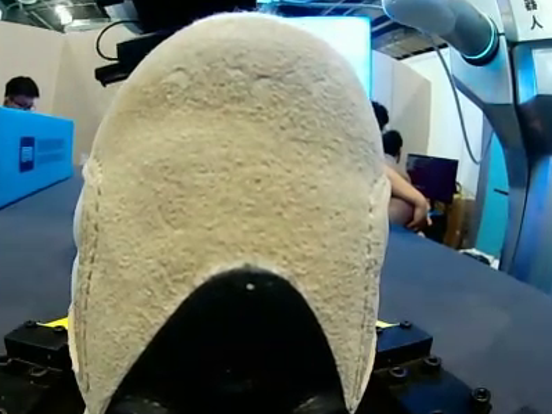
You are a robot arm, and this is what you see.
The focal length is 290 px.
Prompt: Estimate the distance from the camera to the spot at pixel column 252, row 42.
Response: 6.5 cm or so.

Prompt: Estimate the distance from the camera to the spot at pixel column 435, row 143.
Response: 289.5 cm or so.

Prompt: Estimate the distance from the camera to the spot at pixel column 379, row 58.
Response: 232.3 cm or so.

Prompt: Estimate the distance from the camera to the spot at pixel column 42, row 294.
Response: 13.7 cm or so.

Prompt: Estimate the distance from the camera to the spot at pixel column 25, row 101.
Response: 105.6 cm or so.

